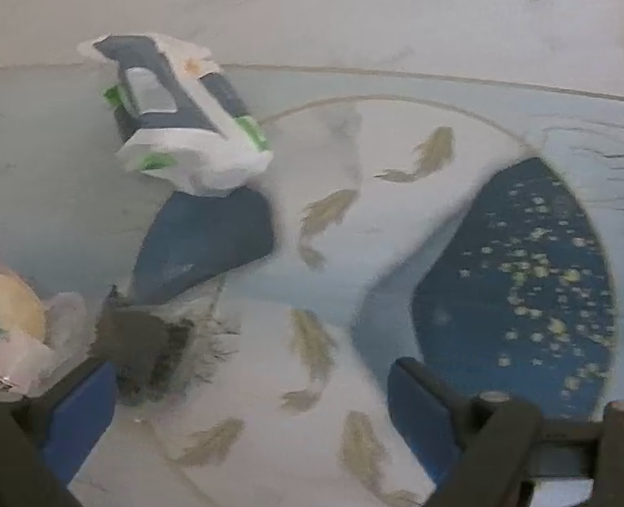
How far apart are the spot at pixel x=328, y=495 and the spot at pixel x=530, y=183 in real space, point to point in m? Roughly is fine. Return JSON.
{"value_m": 0.19}
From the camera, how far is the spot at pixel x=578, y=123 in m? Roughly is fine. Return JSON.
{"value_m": 0.33}
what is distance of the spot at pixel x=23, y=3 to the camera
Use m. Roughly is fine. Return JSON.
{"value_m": 0.46}
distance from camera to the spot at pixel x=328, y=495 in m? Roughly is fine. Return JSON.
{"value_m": 0.25}
